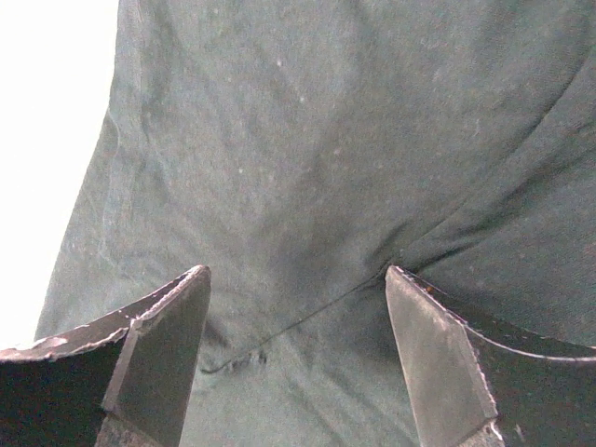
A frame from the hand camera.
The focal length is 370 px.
Can you tell how far the point at [415, 18] is from the camera? A rough figure will do. Reply in plain English. -> The estimated depth of the point at [415, 18] from the camera is 14 centimeters.
Can you tell how far the point at [29, 147] is from the camera? A rough figure will do. Reply in plain English. -> The estimated depth of the point at [29, 147] from the camera is 29 centimeters.
Can you tell how far the point at [504, 130] is from the camera? A rough figure will do. Reply in plain English. -> The estimated depth of the point at [504, 130] from the camera is 13 centimeters.
Can you tell how far the point at [35, 264] is from the camera? A rough figure will do. Reply in plain English. -> The estimated depth of the point at [35, 264] from the camera is 30 centimeters.
Can you tell how far the point at [538, 104] is from the camera? A rough figure will do. Reply in plain English. -> The estimated depth of the point at [538, 104] from the camera is 12 centimeters.
Can you tell how far the point at [232, 89] is from the camera? A rough figure will do. Reply in plain English. -> The estimated depth of the point at [232, 89] from the camera is 18 centimeters.
If I drew a straight line from the point at [415, 18] to the point at [542, 287], how long would it be? A rough figure will do. Reply in plain English. -> Straight-line distance, the point at [415, 18] to the point at [542, 287]: 11 centimeters.
